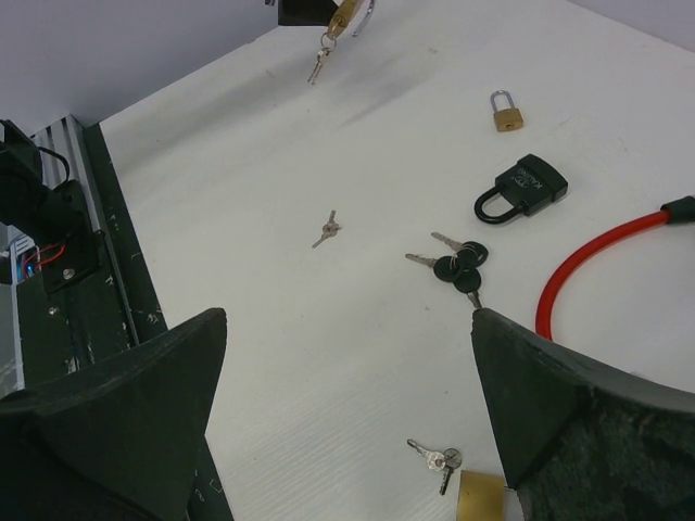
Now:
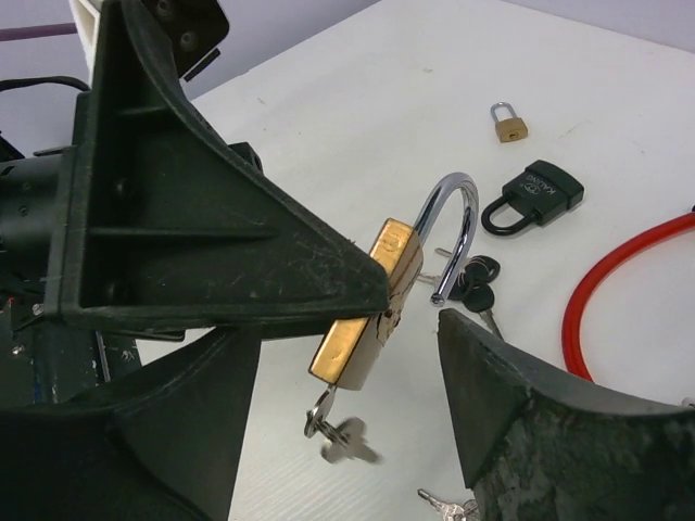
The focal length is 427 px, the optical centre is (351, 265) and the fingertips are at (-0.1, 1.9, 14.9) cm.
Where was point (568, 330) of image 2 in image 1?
[542, 311]
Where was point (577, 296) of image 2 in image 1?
[553, 282]
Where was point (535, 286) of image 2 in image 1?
[518, 270]
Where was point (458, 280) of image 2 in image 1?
[451, 264]
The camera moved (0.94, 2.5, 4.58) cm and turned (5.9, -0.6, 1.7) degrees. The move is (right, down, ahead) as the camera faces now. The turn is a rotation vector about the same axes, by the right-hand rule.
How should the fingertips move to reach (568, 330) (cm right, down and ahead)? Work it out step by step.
Match in image 1: (542, 311)
Lens distortion: small
With the camera's turn undone = (542, 311) rotated by (-5.9, 0.6, -1.7) degrees = (552, 351)
Disparity in y = 351 - 330 = 21 px
Pixels from centre = 351 - 265 = 86 px
Depth = (focal length * move down - pixels from centre * move ahead) / disparity = (427 * 2.5 - 86 * 4.58) / 21 = (1067.5 - 393.88) / 21 = 673.62 / 21 = 32.1 cm
Right of the camera ~ 16.5 cm
Down from the camera ~ 5.0 cm
From the fingertips = (right, down, depth) - fingertips = (16.5, 5.0, 32.1) - (-0.1, 1.9, 14.9) = (16.6, 3.1, 17.2) cm
Between the fingers? no
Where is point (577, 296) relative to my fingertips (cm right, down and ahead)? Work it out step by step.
Match in image 1: (553, 282)
Lens distortion: small
With the camera's turn undone = (553, 282) rotated by (-5.9, 0.6, -1.7) degrees = (561, 320)
Disparity in y = 320 - 296 = 24 px
Pixels from centre = 320 - 265 = 55 px
Depth = (focal length * move down - pixels from centre * move ahead) / disparity = (427 * 2.5 - 55 * 4.58) / 24 = (1067.5 - 251.9) / 24 = 815.6 / 24 = 34.0 cm
Right of the camera ~ 18.1 cm
Down from the camera ~ 2.5 cm
From the fingertips = (right, down, depth) - fingertips = (18.1, 2.5, 34.0) - (-0.1, 1.9, 14.9) = (18.2, 0.6, 19.1) cm
Between the fingers? no
